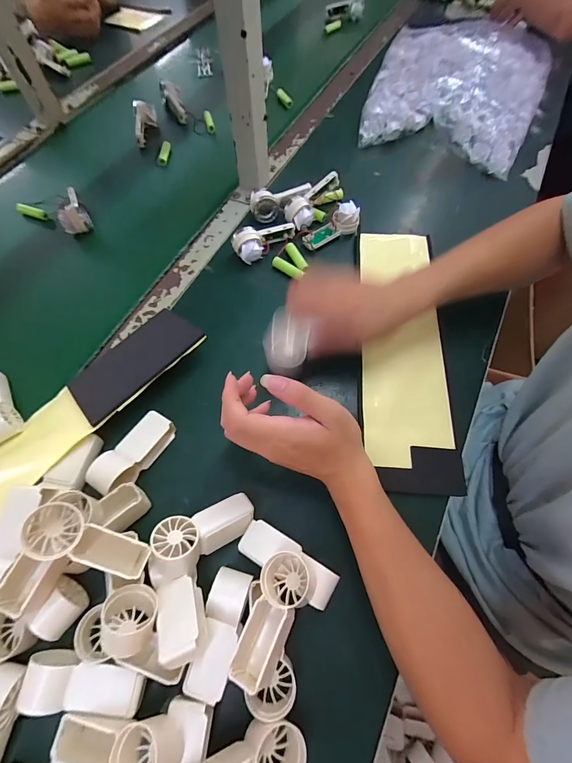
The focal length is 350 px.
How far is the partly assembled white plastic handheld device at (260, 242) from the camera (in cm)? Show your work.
Edges: (240, 260), (292, 223)
Actual size ≈ 8.9 cm
Size in the image = sqrt((292 - 240)^2 + (260 - 223)^2) = 64 px
Depth = focal length * actual size / size in the image = 350 * 8.9 / 64 = 48.7 cm
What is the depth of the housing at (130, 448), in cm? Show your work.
Edges: (93, 489), (170, 421)
Actual size ≈ 10.9 cm
Size in the image = sqrt((170 - 93)^2 + (489 - 421)^2) = 103 px
Depth = focal length * actual size / size in the image = 350 * 10.9 / 103 = 37.0 cm
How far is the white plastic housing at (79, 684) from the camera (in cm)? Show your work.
Edges: (22, 682), (144, 685)
Actual size ≈ 10.2 cm
Size in the image = sqrt((144 - 22)^2 + (685 - 682)^2) = 122 px
Depth = focal length * actual size / size in the image = 350 * 10.2 / 122 = 29.3 cm
